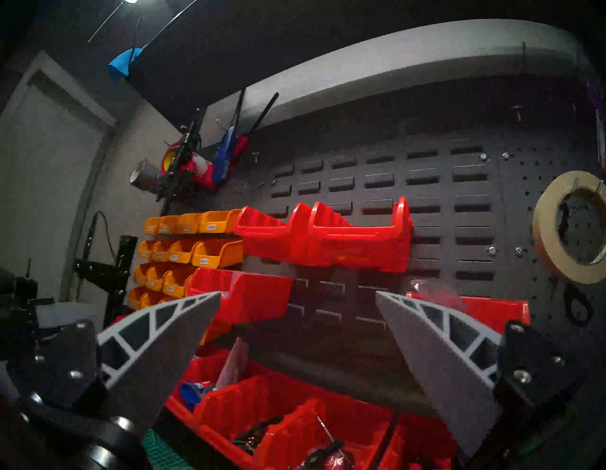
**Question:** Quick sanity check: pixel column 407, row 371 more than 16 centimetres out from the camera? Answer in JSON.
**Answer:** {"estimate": true}

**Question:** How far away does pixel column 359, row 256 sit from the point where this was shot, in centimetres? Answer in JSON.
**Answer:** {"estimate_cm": 25.0}

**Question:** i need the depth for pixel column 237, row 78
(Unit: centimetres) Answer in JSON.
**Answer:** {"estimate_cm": 67.5}

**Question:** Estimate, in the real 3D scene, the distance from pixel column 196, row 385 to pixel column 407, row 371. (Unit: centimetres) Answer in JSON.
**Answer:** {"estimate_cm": 31.9}

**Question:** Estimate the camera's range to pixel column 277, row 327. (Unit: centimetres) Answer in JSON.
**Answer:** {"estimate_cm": 44.3}

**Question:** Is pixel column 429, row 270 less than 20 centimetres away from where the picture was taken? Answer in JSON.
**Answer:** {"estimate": false}

